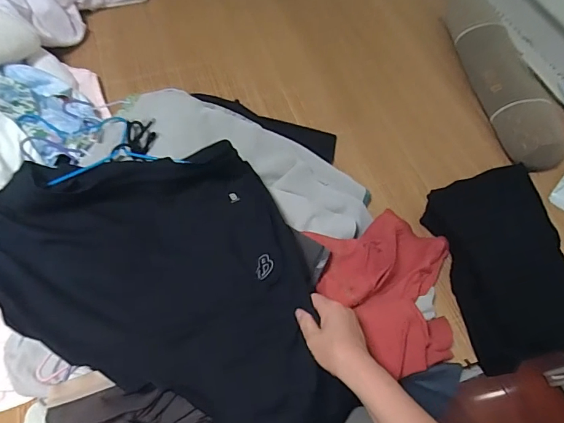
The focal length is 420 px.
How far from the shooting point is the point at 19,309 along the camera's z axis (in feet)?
1.824

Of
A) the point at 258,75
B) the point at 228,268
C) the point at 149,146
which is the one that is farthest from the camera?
the point at 258,75

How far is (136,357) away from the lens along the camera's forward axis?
0.552 meters

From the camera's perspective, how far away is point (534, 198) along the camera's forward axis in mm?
861

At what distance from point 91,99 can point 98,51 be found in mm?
160

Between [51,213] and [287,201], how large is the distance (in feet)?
1.214

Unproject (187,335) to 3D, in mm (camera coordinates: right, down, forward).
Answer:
(-131, 170, 580)

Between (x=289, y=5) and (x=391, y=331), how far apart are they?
756 millimetres

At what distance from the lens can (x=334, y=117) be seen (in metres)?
0.904

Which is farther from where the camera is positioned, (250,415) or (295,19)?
(295,19)

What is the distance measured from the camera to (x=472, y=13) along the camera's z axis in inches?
41.56

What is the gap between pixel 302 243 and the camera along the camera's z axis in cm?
65.7

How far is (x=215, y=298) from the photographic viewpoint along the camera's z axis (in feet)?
1.954

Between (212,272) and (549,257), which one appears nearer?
(212,272)

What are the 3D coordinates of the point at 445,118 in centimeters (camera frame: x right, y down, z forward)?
(36.1, -20.5, 93.3)

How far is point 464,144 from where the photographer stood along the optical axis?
3.019 feet

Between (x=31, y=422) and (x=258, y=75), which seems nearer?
(x=31, y=422)

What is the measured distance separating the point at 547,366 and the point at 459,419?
0.258m

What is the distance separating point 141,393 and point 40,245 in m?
0.254

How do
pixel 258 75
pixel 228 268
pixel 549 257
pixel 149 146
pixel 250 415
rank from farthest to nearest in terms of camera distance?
pixel 258 75
pixel 549 257
pixel 149 146
pixel 228 268
pixel 250 415

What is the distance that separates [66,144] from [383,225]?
23.60 inches

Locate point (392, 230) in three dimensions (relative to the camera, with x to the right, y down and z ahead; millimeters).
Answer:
(193, 34, 736)

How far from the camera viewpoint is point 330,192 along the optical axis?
2.631 ft
